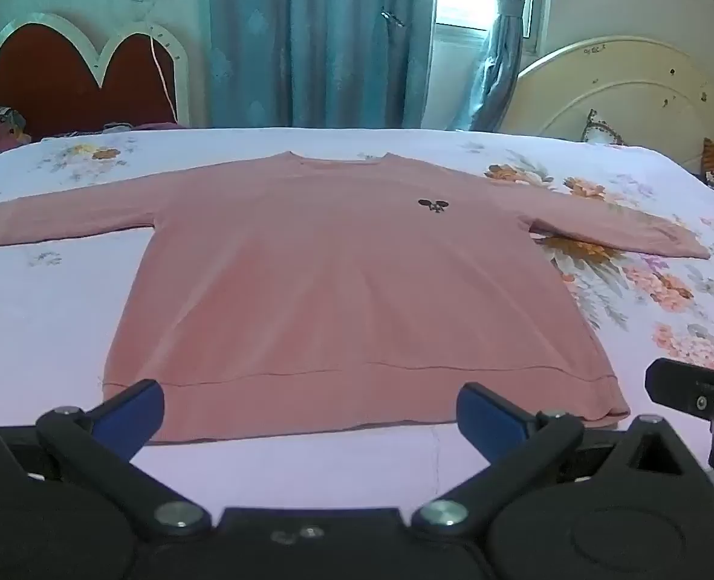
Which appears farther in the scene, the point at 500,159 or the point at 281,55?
the point at 281,55

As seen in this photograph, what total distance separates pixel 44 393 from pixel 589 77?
2.050 metres

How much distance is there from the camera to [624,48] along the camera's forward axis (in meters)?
1.487

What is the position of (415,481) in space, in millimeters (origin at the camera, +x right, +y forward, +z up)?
(42, 283, -129)

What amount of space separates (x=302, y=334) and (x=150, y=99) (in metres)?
1.617

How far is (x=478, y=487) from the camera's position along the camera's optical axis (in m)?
0.070

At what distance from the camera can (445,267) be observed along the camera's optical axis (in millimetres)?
498

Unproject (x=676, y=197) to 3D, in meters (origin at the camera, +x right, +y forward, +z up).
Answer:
(0.707, 0.784, 0.195)

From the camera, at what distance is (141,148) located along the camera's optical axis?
0.771 m

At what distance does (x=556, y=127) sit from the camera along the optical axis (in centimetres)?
170.5

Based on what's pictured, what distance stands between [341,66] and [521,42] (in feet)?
2.352

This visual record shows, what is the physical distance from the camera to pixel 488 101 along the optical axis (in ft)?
5.176

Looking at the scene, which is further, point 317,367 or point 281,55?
point 281,55

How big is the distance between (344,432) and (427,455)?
0.062 meters

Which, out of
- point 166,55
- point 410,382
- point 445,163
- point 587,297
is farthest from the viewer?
point 166,55

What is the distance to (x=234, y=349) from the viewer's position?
14.17 inches

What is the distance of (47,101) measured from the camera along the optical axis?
4.820 feet

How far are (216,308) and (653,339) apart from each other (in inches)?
18.31

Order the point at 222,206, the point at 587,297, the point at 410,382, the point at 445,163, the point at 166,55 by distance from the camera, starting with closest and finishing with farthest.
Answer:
1. the point at 410,382
2. the point at 587,297
3. the point at 222,206
4. the point at 445,163
5. the point at 166,55

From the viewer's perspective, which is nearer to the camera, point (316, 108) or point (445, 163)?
point (445, 163)

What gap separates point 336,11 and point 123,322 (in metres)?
1.471

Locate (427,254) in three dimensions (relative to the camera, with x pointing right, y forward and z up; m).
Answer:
(0.082, 0.518, 0.041)

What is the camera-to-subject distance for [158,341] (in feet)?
1.168
